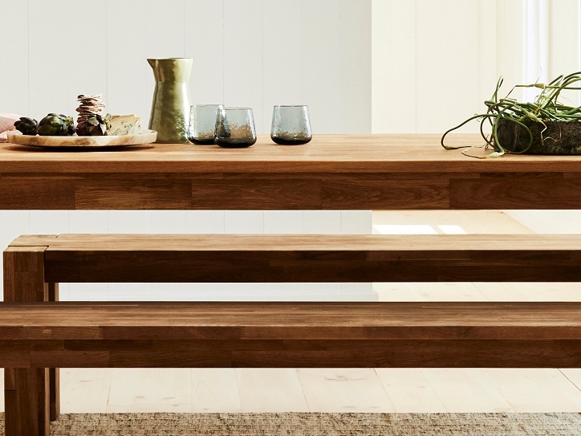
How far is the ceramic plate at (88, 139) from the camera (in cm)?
287.9
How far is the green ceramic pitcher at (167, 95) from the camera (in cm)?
306.8
